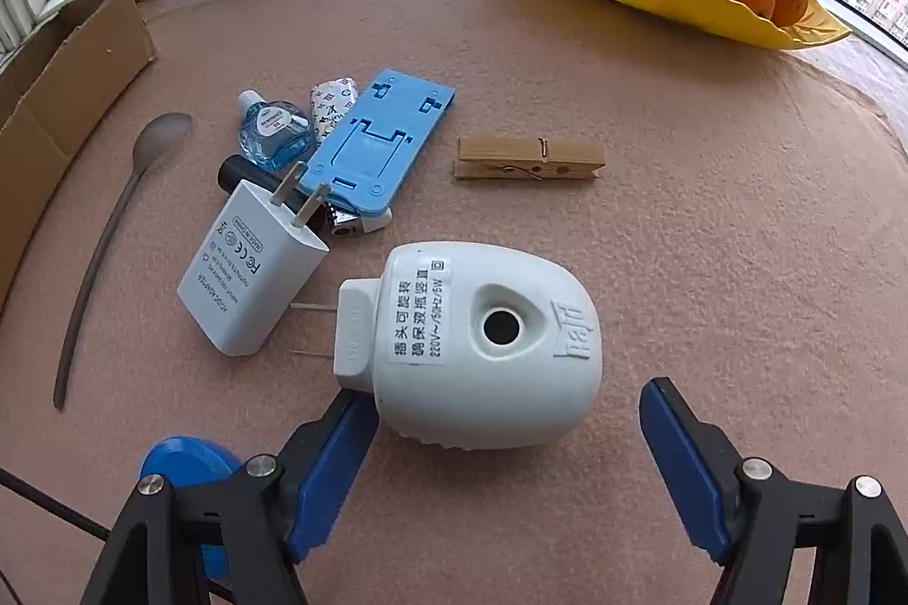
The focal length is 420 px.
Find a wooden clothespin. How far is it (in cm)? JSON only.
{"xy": [530, 159], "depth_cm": 15.9}
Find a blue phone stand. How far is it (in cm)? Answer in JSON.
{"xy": [377, 139], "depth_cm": 15.4}
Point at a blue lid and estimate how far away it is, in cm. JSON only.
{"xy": [186, 469], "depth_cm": 9.4}
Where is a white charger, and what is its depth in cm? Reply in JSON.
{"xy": [251, 268], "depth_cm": 11.0}
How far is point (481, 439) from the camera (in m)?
0.10
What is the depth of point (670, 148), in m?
0.19
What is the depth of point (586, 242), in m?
0.16
